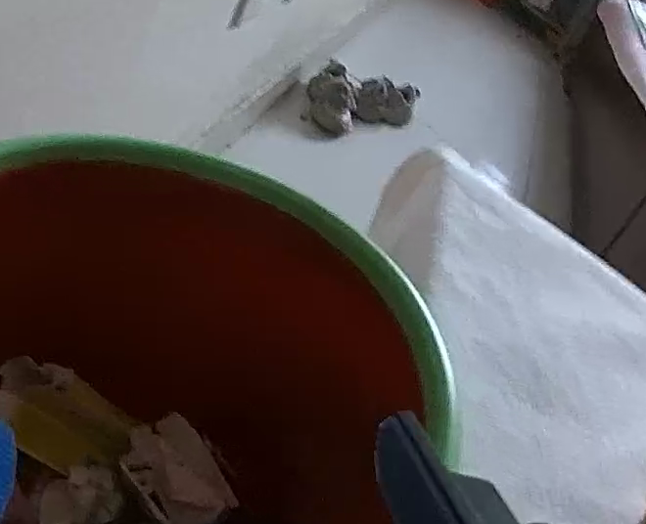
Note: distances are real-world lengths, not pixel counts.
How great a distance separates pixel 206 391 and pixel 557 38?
259.0 centimetres

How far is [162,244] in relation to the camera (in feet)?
0.957

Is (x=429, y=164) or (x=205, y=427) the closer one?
(x=205, y=427)

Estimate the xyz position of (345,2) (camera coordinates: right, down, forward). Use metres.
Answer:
(0.066, -0.563, 1.230)

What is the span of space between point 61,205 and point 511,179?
1331 millimetres

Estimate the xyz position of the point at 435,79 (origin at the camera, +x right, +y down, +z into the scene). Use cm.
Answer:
(32.4, -49.9, 160.3)

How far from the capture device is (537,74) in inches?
81.95

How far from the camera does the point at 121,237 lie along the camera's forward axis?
286mm

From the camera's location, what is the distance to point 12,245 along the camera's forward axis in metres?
0.258

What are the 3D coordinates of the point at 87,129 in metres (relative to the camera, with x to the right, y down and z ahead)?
(-0.217, -0.127, 0.524)

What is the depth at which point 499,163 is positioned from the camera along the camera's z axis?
1458mm

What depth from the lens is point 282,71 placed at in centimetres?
109.1

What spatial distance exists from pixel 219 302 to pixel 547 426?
0.645ft

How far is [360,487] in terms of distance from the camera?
0.250 meters

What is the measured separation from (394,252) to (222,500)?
0.187 meters

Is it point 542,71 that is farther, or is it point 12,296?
point 542,71

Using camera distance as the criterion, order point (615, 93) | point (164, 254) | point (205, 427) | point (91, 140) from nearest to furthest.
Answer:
point (91, 140) < point (164, 254) < point (205, 427) < point (615, 93)

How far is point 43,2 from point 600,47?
2.109 m

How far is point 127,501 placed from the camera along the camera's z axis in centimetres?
27.3

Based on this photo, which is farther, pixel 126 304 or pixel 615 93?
pixel 615 93

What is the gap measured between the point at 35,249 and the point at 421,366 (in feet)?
0.618

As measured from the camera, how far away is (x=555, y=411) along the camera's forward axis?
328mm

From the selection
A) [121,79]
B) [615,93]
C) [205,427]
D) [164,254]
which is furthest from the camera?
[615,93]
